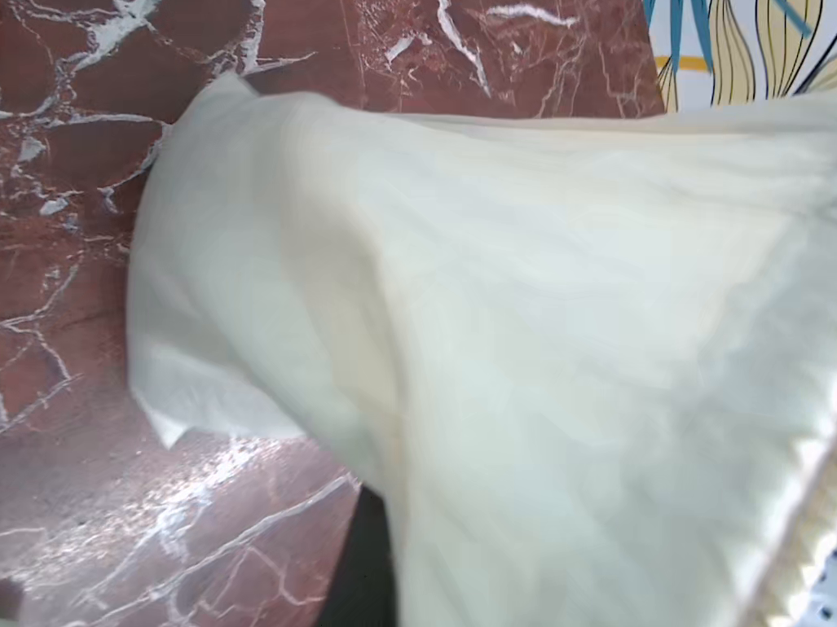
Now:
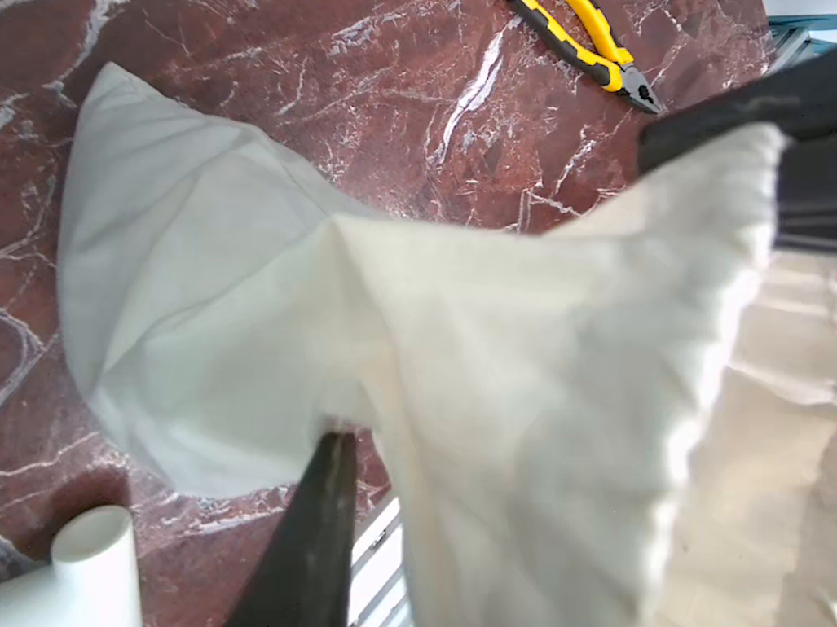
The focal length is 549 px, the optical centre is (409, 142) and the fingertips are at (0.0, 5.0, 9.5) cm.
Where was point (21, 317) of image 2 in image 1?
[0, 388]
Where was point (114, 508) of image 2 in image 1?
[6, 622]
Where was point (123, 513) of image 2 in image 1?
out of view
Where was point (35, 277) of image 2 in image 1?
[26, 352]
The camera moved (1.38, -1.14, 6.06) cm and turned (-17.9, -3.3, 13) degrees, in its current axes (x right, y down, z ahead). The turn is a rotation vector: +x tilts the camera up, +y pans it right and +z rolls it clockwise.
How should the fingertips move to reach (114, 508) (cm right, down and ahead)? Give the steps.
In image 1: (6, 622)
Lens distortion: small
Without the rotation = (6, 622) rotated by (17.9, 3.3, -13) degrees = (198, 423)
Shift in y = 423 - 508 = -85 px
Pixels from centre = 423 - 142 = 281 px
Depth = (focal length * move down - pixels from centre * move ahead) / shift = (549 * (-1.14) - 281 * 6.06) / (-85) = (-625.86 - 1702.86) / (-85) = -2328.72 / (-85) = 27.4 cm
Right of the camera ≈ -14.7 cm
Down from the camera ≈ 17.2 cm
From the fingertips = (right, down, depth) - fingertips = (-14.7, 17.2, 27.4) - (0.0, 5.0, 9.5) = (-14.7, 12.2, 17.9) cm
Between the fingers? no
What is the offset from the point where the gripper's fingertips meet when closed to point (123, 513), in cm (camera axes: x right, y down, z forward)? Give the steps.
In image 1: out of view, so can't triangulate
Depth ≈ 27.8 cm
Right of the camera ≈ -14.5 cm
Down from the camera ≈ 17.6 cm
From the fingertips = (right, down, depth) - fingertips = (-14.5, 17.6, 27.8) - (0.0, 5.0, 9.5) = (-14.5, 12.6, 18.3) cm
Between the fingers? no
